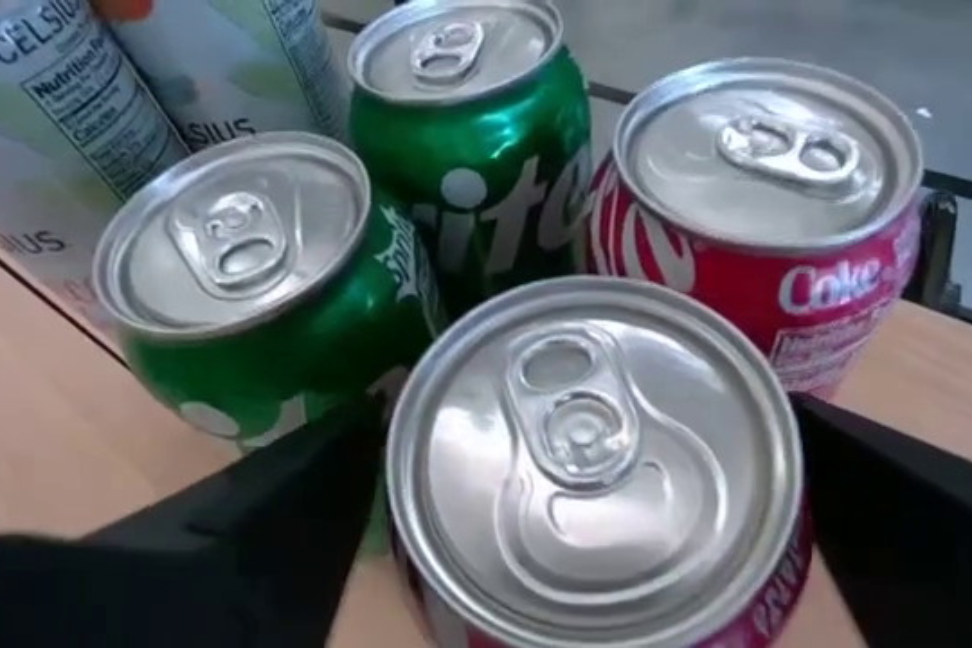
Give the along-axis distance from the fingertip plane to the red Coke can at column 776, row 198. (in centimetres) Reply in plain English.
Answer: Looking down the gripper's axis, the fingertips are behind the red Coke can at column 776, row 198 by 0.5 cm.
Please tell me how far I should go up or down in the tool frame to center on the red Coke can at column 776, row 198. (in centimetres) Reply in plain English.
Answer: The vertical component of the red Coke can at column 776, row 198's offset from the gripper axis, in the wrist image, is 4.1 cm up.
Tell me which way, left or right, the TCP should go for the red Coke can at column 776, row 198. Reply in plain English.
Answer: Relative to my fingers, the red Coke can at column 776, row 198 is on my right.
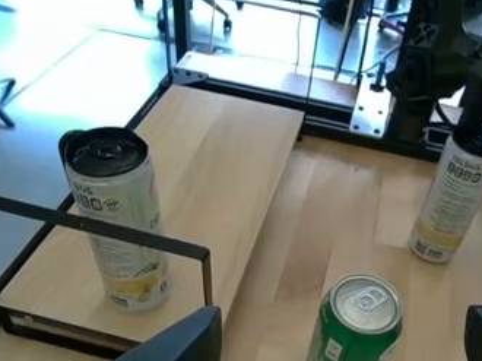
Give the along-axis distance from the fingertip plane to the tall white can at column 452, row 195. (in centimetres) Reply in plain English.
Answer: Looking down the gripper's axis, the fingertips are behind the tall white can at column 452, row 195 by 37.5 cm.
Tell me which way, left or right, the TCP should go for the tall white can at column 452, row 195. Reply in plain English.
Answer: Relative to my fingers, the tall white can at column 452, row 195 is on my right.
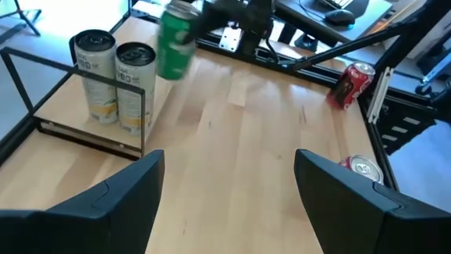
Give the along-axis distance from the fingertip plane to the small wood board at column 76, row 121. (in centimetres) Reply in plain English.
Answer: Looking down the gripper's axis, the fingertips are behind the small wood board at column 76, row 121 by 31.3 cm.
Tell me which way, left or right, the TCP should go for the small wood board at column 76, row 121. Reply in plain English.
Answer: Relative to my fingers, the small wood board at column 76, row 121 is on my left.
